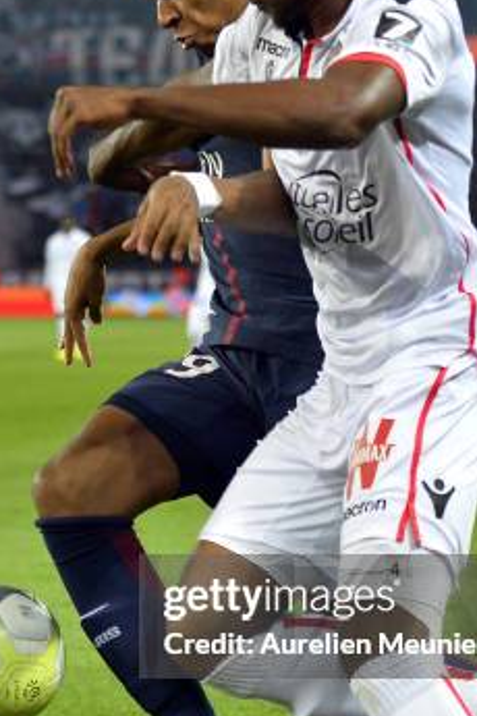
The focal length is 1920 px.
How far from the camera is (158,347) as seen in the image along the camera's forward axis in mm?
26792

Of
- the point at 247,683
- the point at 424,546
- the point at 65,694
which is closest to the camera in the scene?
the point at 424,546

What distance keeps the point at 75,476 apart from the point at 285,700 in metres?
0.71

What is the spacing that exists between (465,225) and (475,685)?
88cm

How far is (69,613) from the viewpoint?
7446 millimetres

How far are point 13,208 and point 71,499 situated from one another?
136 feet

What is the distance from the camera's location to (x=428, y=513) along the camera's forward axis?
3.36 meters

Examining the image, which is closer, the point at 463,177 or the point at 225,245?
the point at 463,177

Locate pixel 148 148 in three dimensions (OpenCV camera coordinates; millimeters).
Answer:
(-198, -459, 4212)

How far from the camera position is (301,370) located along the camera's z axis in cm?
442

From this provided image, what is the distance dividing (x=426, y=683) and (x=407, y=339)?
693 mm

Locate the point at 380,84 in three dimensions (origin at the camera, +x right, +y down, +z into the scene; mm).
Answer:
(231, -445, 3131)

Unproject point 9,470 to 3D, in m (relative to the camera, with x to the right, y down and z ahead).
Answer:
(-1.48, 0.72, 12.38)

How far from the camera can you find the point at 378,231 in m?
3.61

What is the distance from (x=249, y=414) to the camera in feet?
14.7

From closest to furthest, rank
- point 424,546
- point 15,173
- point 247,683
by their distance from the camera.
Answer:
1. point 424,546
2. point 247,683
3. point 15,173

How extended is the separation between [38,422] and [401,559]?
12605mm

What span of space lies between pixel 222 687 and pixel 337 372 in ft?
2.52

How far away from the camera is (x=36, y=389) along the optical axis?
63.8 feet

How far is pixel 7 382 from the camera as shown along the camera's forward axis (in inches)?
805

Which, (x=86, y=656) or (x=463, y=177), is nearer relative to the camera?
(x=463, y=177)

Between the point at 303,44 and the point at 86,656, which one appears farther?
the point at 86,656

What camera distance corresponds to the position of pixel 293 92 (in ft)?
9.92
